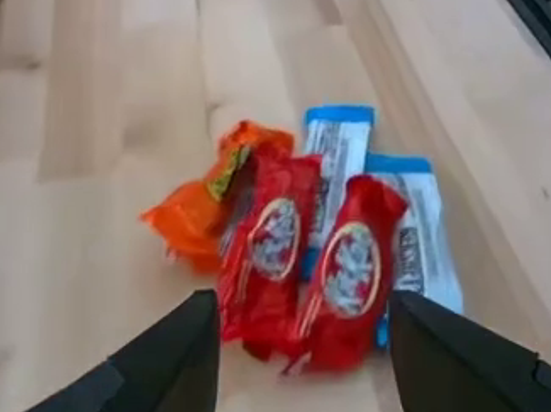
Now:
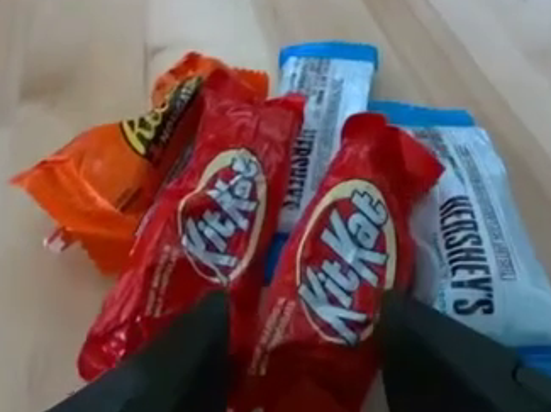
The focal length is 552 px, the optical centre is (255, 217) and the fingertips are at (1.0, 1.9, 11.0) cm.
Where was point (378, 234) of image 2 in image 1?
[368, 253]
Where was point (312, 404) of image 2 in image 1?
[334, 350]
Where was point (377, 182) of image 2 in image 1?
[366, 222]
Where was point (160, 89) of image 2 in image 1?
[223, 148]
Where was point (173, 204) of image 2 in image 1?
[245, 235]
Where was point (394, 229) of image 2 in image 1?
[378, 249]
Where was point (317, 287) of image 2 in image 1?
[334, 286]
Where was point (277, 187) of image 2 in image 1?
[306, 220]
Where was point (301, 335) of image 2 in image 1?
[327, 314]
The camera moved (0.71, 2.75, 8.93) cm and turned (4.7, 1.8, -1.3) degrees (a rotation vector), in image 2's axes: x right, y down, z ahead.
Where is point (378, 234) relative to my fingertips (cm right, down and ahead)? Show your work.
Match in image 1: (368, 253)
Lens distortion: small
Corrected for the turn = (368, 253) rotated by (-4.7, -1.8, 1.3) degrees = (350, 301)
Parallax in y = 301 - 234 = 67 px
Pixels from centre = 301 - 217 = 84 px
Depth = (focal length * move down - pixels from centre * move ahead) / parallax = (552 * 2.75 - 84 * 8.93) / 67 = (1518 - 750.12) / 67 = 767.88 / 67 = 11.5 cm
Right of the camera = (x - centre x) * depth / focal length = (378 - 255) * 11.5 / 552 = 2.6 cm
Down from the camera = (y - centre y) * depth / focal length = (234 - 217) * 11.5 / 552 = 0.4 cm
Offset = (right, down, depth) - fingertips = (2.6, 0.4, 11.5) - (1.0, 1.9, 11.0) = (1.6, -1.5, 0.5) cm
Between the fingers? maybe
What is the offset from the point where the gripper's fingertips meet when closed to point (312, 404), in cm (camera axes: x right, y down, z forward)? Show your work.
Match in image 1: (334, 350)
Lens distortion: small
Corrected for the turn = (334, 350) rotated by (-4.7, -1.8, 1.3) degrees = (314, 400)
Parallax in y = 400 - 404 = -4 px, too small to triangulate
Depth ≈ 10.2 cm
Right of the camera = (x - centre x) * depth / focal length = (312 - 255) * 10.2 / 552 = 1.1 cm
Down from the camera = (y - centre y) * depth / focal length = (404 - 217) * 10.2 / 552 = 3.5 cm
Offset = (right, down, depth) - fingertips = (1.1, 3.5, 10.2) - (1.0, 1.9, 11.0) = (0.1, 1.6, -0.8) cm
Between the fingers? maybe
